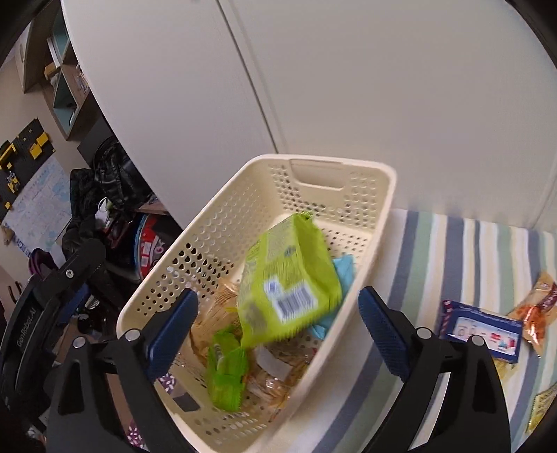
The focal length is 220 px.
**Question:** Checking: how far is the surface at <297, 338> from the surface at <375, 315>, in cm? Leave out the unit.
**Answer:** 9.0

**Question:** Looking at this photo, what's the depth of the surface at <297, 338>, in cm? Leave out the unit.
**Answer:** 15.6

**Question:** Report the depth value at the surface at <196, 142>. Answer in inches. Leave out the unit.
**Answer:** 13.6

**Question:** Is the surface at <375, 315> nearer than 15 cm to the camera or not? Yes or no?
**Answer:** Yes

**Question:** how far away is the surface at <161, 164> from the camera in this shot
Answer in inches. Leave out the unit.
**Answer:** 17.3

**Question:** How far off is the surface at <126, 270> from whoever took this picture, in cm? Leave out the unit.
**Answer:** 94.7

